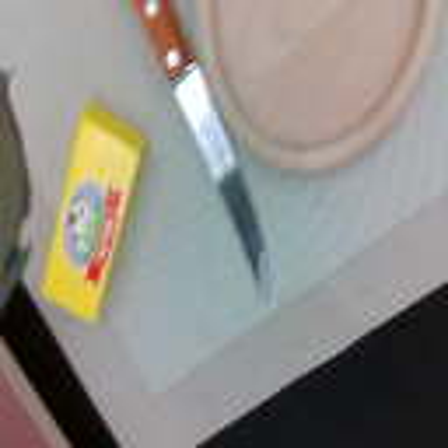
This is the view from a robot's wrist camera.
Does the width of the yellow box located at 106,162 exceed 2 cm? yes
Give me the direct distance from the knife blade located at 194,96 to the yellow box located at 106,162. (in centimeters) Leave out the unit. 5.7
